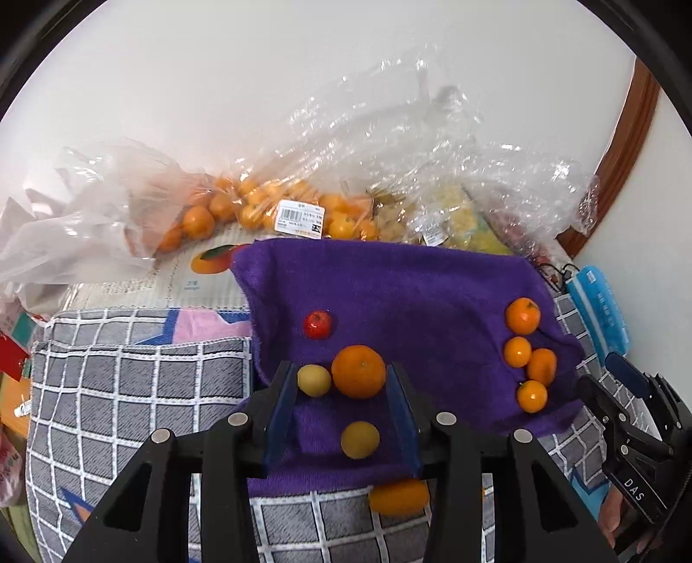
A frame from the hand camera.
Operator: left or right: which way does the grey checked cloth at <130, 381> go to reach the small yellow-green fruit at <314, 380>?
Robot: right
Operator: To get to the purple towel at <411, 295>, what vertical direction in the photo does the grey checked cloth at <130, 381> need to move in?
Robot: up
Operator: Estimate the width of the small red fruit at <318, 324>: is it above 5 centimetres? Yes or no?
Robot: no
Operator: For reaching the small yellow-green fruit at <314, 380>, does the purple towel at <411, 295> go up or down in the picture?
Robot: down
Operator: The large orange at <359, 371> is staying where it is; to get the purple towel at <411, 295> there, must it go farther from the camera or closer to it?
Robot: closer
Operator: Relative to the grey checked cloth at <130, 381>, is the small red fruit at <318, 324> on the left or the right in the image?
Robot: right
